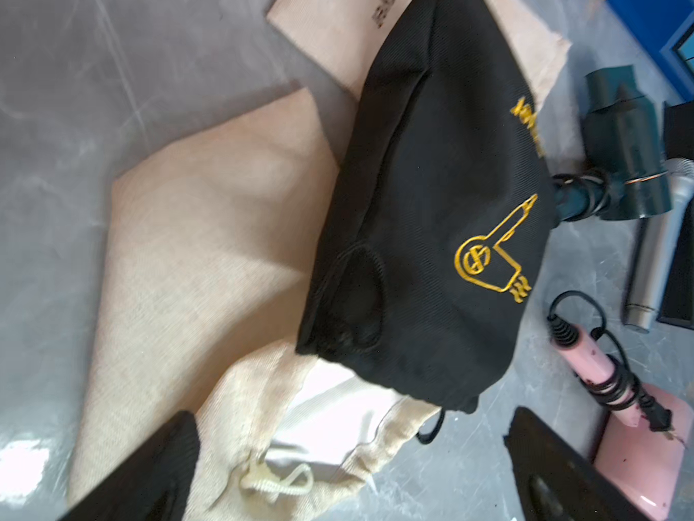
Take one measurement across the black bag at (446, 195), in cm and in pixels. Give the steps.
Real span ≈ 19.1 cm
Opposite edges: (391, 387), (496, 25)
Span in pixels = √((496 − 391)² + (387 − 25)²) = 377 px
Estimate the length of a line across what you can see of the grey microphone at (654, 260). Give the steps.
Real span ≈ 23.4 cm
Opposite edges: (634, 329), (686, 158)
Span in pixels = √((686 − 634)² + (329 − 158)²) = 179 px
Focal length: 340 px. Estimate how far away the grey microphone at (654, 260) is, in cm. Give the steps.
Distance = focal length × real span / span in pixels = 340 × 23.4 / 179 = 44.4 cm
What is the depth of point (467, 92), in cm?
20.4
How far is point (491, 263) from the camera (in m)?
0.220
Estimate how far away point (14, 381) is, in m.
0.158
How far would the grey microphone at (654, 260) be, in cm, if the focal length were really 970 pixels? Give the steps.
Distance = focal length × real span / span in pixels = 970 × 23.4 / 179 = 126.8 cm
